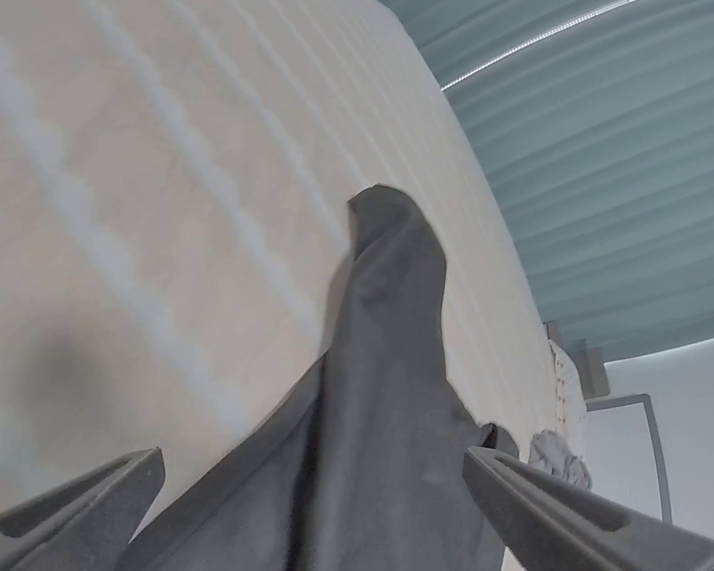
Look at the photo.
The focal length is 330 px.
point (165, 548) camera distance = 8.8 centimetres
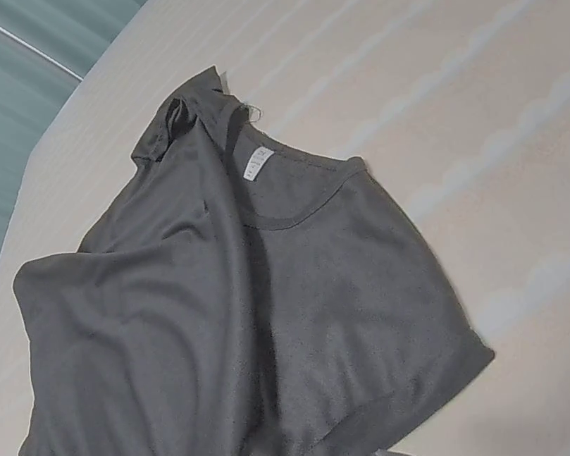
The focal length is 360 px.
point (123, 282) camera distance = 35.4 centimetres
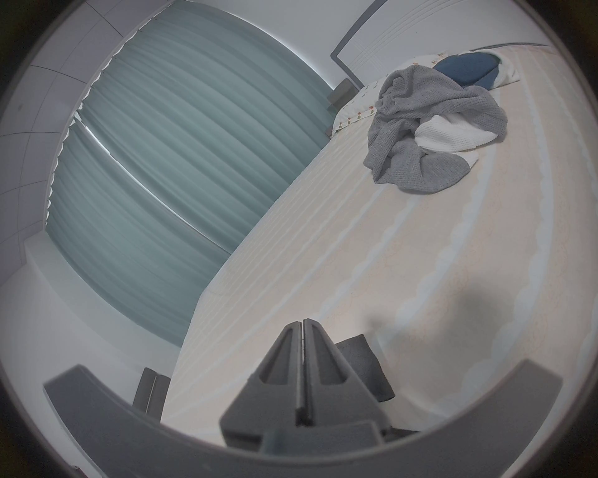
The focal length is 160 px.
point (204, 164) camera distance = 107.2 centimetres
